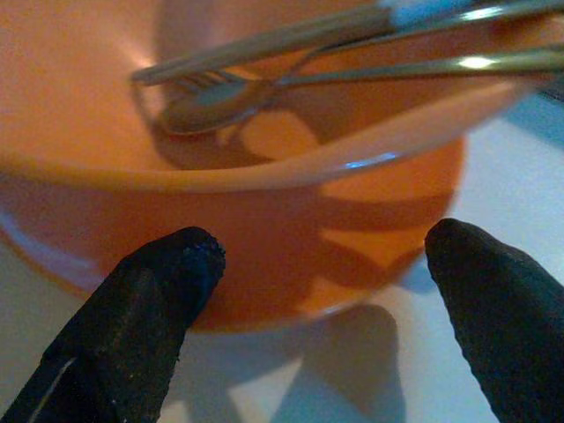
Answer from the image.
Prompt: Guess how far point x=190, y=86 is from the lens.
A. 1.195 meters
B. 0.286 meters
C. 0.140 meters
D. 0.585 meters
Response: C.

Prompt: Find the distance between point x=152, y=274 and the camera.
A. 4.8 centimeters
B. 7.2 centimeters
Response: B.

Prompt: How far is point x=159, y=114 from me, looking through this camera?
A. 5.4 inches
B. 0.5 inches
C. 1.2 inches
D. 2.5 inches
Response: A.

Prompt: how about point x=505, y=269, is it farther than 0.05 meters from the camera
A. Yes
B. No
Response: A.

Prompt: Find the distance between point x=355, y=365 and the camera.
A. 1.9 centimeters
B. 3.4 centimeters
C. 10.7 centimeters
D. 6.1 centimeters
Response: C.

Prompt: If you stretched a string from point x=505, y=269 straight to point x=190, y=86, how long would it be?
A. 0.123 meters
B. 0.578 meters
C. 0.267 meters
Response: A.

